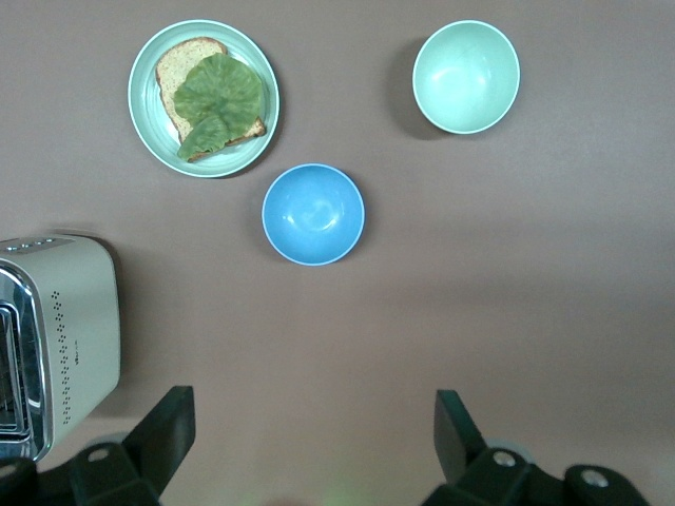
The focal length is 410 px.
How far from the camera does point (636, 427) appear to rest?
660 mm

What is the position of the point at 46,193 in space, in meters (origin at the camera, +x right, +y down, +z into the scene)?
(-0.422, -0.092, 0.581)

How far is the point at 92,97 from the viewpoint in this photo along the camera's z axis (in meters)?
0.559

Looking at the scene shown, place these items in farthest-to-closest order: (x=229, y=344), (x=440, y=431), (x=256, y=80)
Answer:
(x=229, y=344) > (x=256, y=80) > (x=440, y=431)

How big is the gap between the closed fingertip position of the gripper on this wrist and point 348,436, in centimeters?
54.5

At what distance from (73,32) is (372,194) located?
458 millimetres

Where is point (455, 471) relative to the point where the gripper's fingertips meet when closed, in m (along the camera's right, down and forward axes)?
(0.044, 0.001, -0.044)

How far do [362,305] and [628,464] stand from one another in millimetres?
521

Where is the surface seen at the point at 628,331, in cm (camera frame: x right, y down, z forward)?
(44.7, 11.5, 63.1)

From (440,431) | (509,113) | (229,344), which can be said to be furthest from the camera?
(229,344)

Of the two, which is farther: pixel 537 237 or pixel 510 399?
pixel 510 399

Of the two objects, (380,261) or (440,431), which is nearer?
(440,431)

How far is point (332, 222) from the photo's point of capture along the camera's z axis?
0.583 meters

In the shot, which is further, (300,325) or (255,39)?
(300,325)

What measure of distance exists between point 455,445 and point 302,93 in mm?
532

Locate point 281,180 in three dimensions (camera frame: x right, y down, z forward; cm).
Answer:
(-7.9, -10.1, 54.0)

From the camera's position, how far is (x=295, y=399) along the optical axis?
2.119 feet

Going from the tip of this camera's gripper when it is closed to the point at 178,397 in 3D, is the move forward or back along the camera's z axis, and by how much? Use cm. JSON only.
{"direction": "back", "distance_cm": 2.6}

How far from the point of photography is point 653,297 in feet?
2.040

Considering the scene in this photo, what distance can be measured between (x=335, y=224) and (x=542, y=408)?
447mm

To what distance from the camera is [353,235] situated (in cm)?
55.3

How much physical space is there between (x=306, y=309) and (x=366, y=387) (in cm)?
15.8

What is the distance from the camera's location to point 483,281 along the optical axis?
0.614 m

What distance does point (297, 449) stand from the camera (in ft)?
2.172

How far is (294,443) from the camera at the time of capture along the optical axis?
0.660 metres

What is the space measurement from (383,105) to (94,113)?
40.1cm

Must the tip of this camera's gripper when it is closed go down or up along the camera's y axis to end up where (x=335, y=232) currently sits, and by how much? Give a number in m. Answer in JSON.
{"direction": "up", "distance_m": 0.098}
